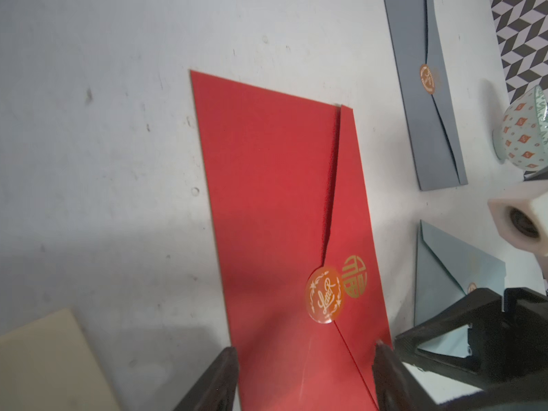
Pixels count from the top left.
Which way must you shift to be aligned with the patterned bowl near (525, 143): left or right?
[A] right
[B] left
A

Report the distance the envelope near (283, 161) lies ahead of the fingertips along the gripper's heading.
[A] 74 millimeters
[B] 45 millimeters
A

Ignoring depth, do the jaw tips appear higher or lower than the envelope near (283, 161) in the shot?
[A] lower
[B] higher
A

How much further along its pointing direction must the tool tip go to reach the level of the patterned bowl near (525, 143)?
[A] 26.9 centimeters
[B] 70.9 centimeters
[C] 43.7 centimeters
A

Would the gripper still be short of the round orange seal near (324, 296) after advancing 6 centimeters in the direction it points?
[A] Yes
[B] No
B

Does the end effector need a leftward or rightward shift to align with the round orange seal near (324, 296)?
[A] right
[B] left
A

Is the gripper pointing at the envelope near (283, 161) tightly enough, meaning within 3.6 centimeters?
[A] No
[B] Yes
A

